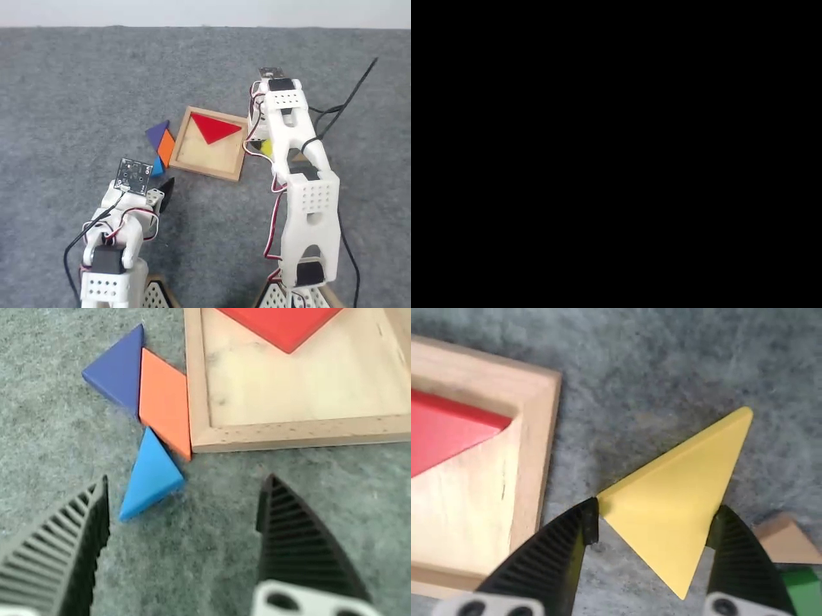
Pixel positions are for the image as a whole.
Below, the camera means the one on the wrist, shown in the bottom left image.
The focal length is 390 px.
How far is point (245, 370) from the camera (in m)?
0.210
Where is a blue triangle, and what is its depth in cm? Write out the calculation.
Position in the image: (150, 480)
Opposite edges: (130, 473), (179, 488)
Span in pixels = sqrt((179 - 130)**2 + (488 - 473)**2) = 51 px
True span ~ 2.4 cm
Depth = focal length * true span / span in pixels = 390 * 2.4 / 51 = 18.4 cm
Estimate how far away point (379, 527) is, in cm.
16.2
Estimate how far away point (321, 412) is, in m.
0.190
